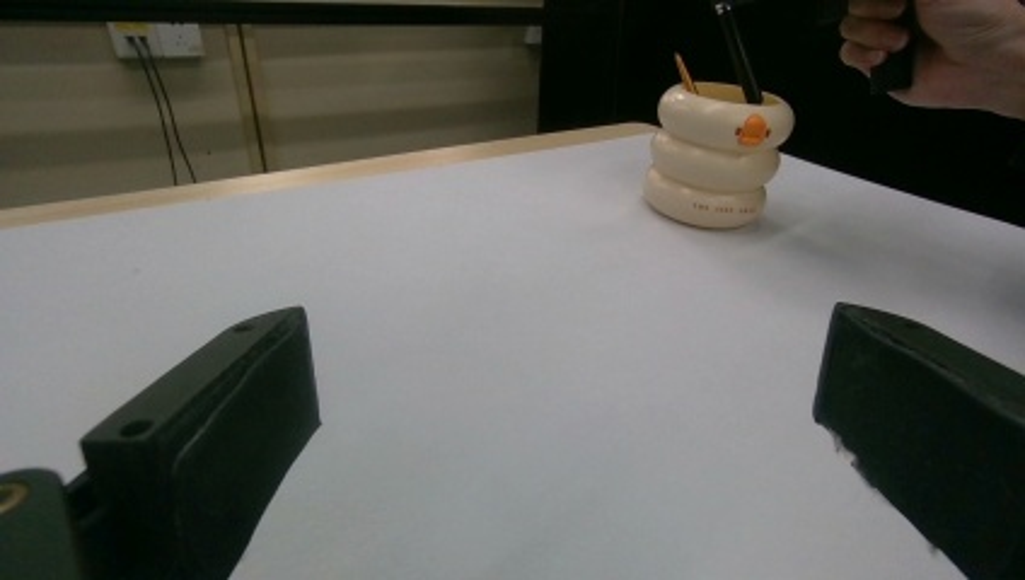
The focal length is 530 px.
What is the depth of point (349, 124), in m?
1.55
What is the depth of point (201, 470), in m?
0.06
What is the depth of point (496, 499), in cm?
20.1
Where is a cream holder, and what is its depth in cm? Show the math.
Position in the image: (721, 138)
Endpoints: (651, 143), (777, 167)
Span in pixels = √((777 - 651)² + (167 - 143)²) = 128 px
Physical span ≈ 9.8 cm
Distance from the camera = focal length × physical span / span in pixels = 530 × 9.8 / 128 = 40.6 cm
